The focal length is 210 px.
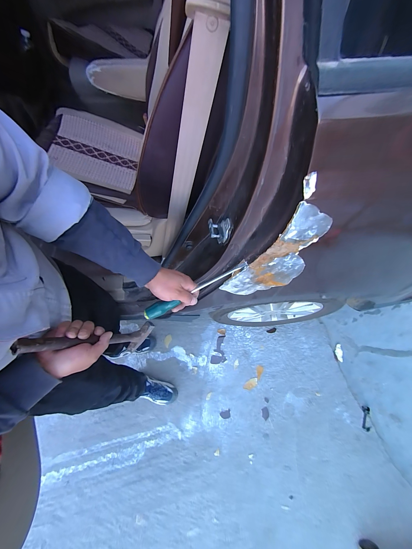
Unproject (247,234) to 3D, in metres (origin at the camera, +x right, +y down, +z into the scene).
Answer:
(0.086, -0.082, 0.439)

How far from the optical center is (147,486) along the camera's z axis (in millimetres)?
1022

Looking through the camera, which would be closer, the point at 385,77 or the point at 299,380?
the point at 385,77

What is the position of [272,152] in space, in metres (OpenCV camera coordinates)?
(0.096, -0.177, 0.308)

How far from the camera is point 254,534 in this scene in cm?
98.0

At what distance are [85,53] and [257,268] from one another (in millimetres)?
1480

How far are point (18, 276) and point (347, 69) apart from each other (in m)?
0.453

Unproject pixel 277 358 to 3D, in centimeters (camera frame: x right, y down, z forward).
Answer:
(42.7, 50.0, 125.9)

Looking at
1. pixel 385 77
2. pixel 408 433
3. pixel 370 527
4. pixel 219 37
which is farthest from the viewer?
pixel 408 433

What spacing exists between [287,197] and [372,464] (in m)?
1.528

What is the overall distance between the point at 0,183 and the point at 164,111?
307mm

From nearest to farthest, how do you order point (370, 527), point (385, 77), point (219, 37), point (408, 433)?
point (385, 77) < point (219, 37) < point (370, 527) < point (408, 433)

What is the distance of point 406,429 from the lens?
45.74 inches

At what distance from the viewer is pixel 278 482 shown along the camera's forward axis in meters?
1.053

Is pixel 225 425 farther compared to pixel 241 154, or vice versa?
pixel 225 425

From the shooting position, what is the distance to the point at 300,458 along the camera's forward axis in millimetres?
1086

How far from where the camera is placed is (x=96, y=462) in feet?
3.450

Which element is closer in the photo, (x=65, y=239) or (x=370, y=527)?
(x=65, y=239)

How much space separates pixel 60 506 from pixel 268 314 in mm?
1325

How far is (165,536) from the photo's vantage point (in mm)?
968

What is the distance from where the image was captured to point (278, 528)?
99.2cm

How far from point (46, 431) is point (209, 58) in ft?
5.184

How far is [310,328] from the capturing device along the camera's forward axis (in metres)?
1.335
